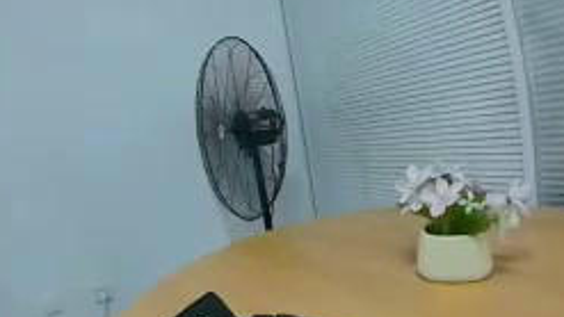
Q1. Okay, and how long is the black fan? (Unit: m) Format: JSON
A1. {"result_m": 0.77}

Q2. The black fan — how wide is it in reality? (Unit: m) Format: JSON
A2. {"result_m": 0.37}

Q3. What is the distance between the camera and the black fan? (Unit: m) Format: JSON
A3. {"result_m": 1.46}

